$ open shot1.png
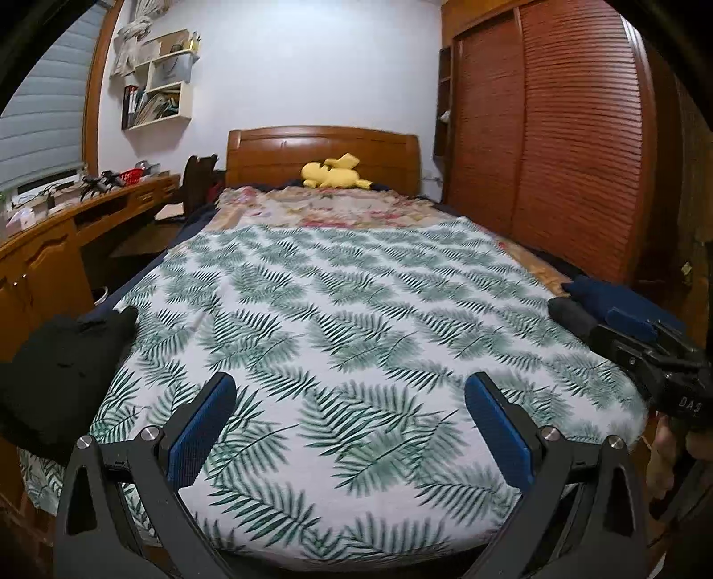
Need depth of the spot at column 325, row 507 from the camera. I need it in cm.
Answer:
19.7 cm.
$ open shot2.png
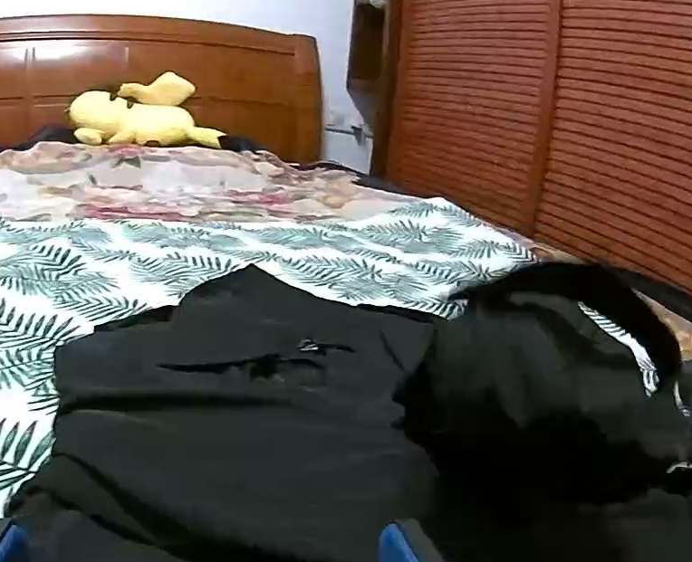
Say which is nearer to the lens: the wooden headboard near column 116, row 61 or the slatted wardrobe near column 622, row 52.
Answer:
The slatted wardrobe.
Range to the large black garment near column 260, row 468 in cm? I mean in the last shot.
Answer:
27.0 cm.
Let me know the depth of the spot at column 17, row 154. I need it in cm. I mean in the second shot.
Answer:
122.0 cm.
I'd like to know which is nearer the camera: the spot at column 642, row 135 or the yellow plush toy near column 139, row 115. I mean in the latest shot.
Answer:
The spot at column 642, row 135.
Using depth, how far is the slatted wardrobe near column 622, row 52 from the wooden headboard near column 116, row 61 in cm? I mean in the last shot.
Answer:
137.9 cm.
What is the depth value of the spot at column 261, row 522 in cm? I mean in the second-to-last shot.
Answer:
17.5 cm.
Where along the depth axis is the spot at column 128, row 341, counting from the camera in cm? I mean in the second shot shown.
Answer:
37.4 cm.
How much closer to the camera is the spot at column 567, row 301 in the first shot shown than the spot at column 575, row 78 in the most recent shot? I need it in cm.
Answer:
58.6 cm.
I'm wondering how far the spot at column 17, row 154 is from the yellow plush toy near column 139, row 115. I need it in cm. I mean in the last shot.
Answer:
37.0 cm.
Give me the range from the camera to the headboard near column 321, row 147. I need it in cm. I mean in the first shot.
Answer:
163.0 cm.
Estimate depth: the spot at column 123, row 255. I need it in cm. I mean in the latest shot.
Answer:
64.9 cm.
